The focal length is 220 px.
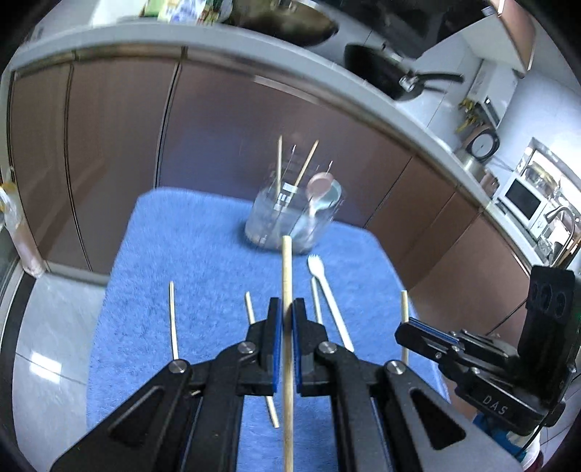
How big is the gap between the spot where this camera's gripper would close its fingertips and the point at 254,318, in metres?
0.18

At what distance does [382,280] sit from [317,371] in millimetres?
453

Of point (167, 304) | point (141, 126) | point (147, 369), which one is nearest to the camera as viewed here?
point (147, 369)

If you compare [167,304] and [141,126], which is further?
[141,126]

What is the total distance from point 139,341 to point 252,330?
0.20 m

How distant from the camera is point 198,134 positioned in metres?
0.36

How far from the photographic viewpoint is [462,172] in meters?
0.52

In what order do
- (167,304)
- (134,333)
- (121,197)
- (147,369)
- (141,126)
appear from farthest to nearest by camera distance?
(121,197) → (141,126) → (167,304) → (134,333) → (147,369)

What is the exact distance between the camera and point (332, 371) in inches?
2.83

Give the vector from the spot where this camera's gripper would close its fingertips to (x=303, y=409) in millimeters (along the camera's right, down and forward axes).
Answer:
(19, 168, 87)

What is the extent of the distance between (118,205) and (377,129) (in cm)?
61.5

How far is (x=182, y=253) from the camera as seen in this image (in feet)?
1.05

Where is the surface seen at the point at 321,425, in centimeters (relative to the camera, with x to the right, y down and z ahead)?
(4.2, 22.5, 20.8)

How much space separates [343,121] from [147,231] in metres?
0.42

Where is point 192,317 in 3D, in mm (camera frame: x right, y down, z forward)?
(-122, 94, 255)

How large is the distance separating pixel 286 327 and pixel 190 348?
6.84 inches

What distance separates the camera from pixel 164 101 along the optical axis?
29.3cm

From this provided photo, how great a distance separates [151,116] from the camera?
11.97 inches

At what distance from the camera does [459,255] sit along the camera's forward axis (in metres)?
0.80

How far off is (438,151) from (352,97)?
30.4 cm

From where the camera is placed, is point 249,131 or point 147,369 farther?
point 249,131

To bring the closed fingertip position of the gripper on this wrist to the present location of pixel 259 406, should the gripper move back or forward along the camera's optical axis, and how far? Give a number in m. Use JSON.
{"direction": "forward", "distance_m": 0.074}

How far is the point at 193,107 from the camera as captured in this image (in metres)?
0.32

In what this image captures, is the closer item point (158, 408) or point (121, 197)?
point (158, 408)

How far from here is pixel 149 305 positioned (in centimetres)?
23.9

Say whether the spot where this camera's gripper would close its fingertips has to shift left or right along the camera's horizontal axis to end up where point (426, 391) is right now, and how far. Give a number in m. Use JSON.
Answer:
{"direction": "right", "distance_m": 0.047}

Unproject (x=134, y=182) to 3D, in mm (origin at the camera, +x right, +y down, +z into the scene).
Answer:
(-331, -133, 387)
